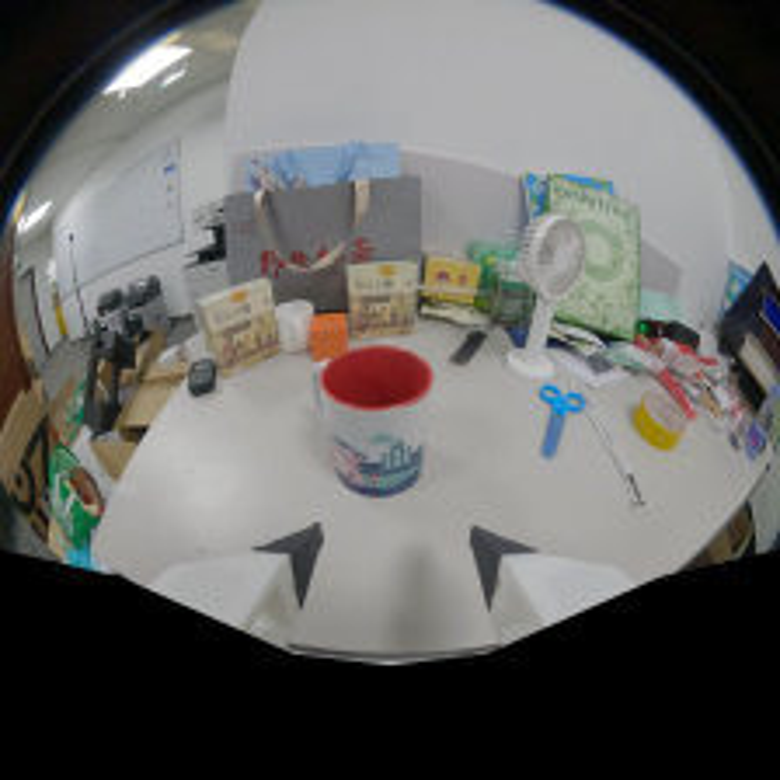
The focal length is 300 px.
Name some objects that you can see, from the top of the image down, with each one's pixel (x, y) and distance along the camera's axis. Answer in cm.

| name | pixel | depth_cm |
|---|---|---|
| gray paper bag | [304, 242] | 38.8 |
| white handheld fan | [551, 248] | 28.0 |
| yellow box | [443, 276] | 47.8 |
| green book | [607, 294] | 41.3 |
| white cup | [294, 318] | 37.9 |
| beige cardboard box | [238, 322] | 34.8 |
| orange box | [329, 332] | 37.9 |
| black remote | [468, 349] | 41.3 |
| red and white mug | [374, 398] | 26.9 |
| blue scissors | [562, 405] | 31.5 |

